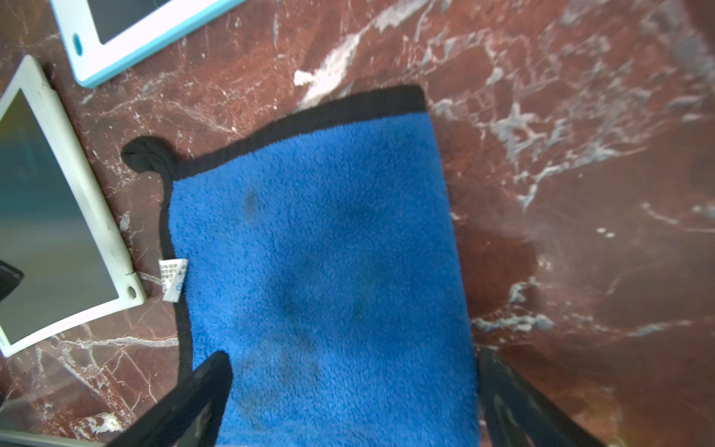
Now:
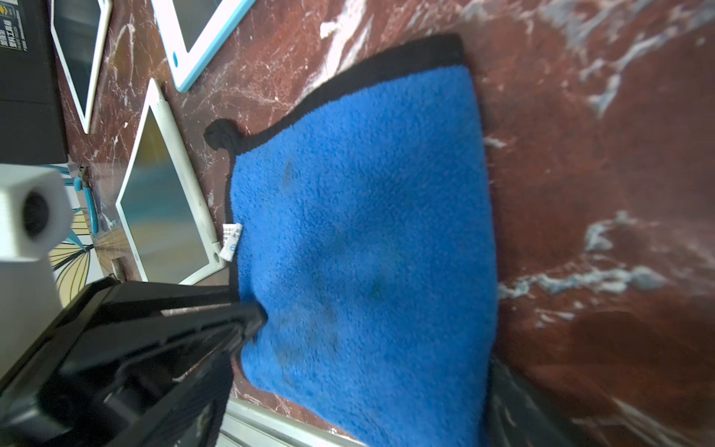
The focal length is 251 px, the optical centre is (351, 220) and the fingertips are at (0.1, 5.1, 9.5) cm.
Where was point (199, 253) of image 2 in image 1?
[103, 285]
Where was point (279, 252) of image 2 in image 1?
[246, 286]
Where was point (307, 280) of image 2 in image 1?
[278, 313]
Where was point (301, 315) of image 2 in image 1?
[271, 352]
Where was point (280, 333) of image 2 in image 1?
[243, 380]
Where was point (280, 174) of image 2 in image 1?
[240, 204]
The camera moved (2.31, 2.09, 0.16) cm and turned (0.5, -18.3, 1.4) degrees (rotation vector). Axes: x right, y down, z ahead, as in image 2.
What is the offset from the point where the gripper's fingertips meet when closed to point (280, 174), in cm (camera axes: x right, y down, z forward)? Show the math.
Same point in image 1: (240, 204)
Lens distortion: small
With the camera's turn undone = (240, 204) rotated by (-0.5, 18.3, -1.4) degrees = (326, 209)
Parallax in x = 326 - 280 = 46 px
Pixels from centre = 326 - 351 = -25 px
Depth = (focal length · move right - pixels from centre · move ahead) / parallax = (251 · 2.31 - (-25) · 0.16) / 46 = (579.81 - (-4)) / 46 = 583.81 / 46 = 12.7 cm
Right of the camera ≈ -3.6 cm
Down from the camera ≈ -2.1 cm
Offset = (right, down, depth) - fingertips = (-3.6, -2.1, 12.7) - (0.1, 5.1, 9.5) = (-3.7, -7.2, 3.2) cm
Between the fingers? no
